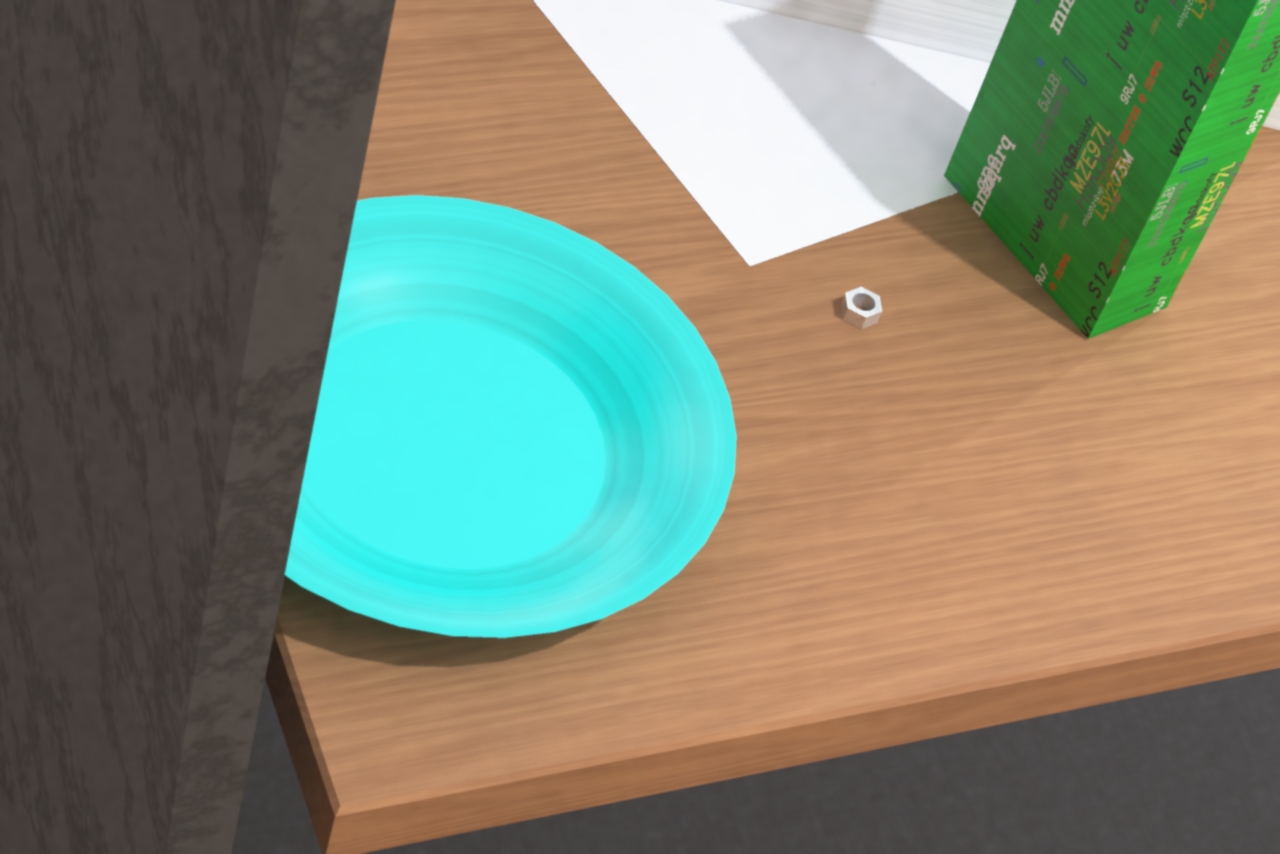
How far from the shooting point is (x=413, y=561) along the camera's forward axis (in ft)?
2.941

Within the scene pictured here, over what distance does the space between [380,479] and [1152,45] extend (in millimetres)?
300

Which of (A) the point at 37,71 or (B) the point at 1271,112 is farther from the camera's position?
(B) the point at 1271,112

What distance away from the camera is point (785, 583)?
928mm

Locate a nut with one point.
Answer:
(863, 301)

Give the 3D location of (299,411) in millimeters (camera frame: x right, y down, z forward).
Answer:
(-80, -4, 659)

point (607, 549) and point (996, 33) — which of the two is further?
point (996, 33)

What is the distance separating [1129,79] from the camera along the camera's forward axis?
96.7 centimetres

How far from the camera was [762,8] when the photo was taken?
1.110 m

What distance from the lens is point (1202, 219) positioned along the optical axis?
1.009m

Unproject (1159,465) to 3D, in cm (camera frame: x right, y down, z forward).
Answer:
(18.5, 1.4, 99.9)

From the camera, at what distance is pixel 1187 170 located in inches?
38.22

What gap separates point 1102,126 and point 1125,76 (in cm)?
2.4

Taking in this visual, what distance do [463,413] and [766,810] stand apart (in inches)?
32.13

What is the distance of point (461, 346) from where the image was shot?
3.147 ft

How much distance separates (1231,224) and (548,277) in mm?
288

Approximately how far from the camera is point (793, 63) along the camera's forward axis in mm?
1095

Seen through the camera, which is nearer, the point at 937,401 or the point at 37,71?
the point at 37,71
